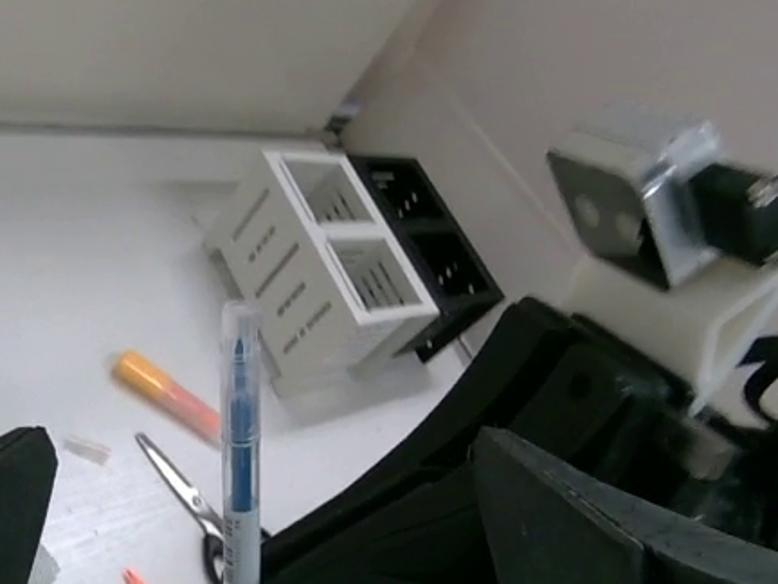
Vertical direction in the photo, the scissors seen at (209,521) to the orange highlighter seen at (134,368): up.
Decreasing the gripper's distance from the scissors seen at (209,521) requires a lateral move to the left.
Horizontal side of the orange highlighter seen at (134,368) where the fingertips appear: right
